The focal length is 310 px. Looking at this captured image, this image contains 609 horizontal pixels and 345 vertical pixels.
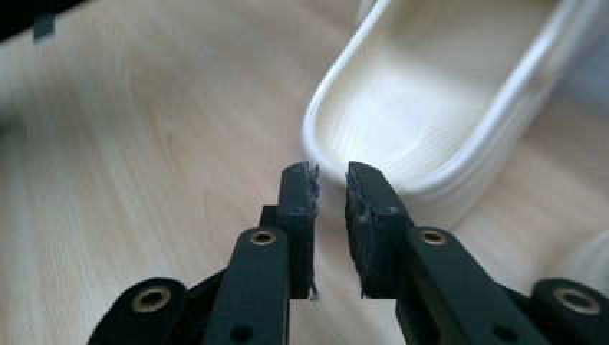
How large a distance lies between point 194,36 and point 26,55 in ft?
0.607

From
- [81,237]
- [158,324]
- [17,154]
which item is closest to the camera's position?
[158,324]

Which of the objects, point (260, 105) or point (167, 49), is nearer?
point (260, 105)

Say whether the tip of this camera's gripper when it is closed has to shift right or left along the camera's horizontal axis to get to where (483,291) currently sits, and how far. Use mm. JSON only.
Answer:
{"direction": "right", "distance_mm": 23}

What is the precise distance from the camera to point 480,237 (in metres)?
0.146

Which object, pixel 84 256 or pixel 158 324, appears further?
pixel 84 256

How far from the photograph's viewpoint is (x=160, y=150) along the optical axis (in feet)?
0.693

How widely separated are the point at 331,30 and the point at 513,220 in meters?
0.187

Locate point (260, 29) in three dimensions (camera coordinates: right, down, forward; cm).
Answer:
(-3.7, -12.2, 26.6)

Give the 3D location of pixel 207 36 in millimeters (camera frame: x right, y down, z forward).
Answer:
(-85, -120, 274)

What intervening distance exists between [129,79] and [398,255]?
269mm

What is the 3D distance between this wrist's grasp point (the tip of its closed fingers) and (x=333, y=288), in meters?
0.058

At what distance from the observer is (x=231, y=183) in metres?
0.186

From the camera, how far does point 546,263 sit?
5.33 inches

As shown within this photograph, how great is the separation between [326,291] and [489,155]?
10.7 cm

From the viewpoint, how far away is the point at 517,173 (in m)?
0.160

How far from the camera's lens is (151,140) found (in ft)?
0.714

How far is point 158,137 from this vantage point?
0.218 m

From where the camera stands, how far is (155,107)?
235 mm

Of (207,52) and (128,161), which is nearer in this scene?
(128,161)

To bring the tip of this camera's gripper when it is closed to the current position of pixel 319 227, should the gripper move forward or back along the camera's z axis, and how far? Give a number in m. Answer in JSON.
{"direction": "forward", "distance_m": 0.050}

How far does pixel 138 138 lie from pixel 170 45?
10.6 centimetres

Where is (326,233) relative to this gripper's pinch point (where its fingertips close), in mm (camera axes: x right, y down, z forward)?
(3, 25, 47)

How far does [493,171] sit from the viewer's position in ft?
0.526

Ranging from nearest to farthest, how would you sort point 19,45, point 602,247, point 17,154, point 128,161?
point 602,247 < point 128,161 < point 17,154 < point 19,45

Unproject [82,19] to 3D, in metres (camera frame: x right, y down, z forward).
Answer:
(-0.238, -0.164, 0.333)

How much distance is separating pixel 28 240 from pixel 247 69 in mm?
182
